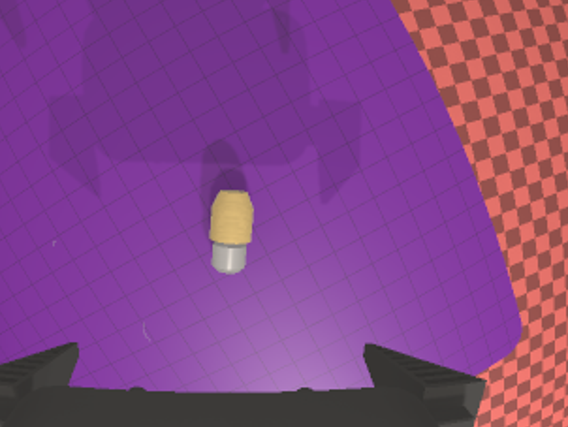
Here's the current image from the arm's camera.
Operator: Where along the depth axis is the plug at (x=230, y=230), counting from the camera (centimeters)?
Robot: 18 centimeters.
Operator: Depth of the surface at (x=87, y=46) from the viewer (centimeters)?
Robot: 18 centimeters.
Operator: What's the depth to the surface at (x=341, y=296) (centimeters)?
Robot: 21 centimeters.
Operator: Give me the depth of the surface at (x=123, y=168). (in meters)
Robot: 0.19 meters.
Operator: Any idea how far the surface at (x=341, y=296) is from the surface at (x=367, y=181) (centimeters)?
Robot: 6 centimeters.
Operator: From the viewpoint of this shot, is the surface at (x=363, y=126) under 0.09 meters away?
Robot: No.
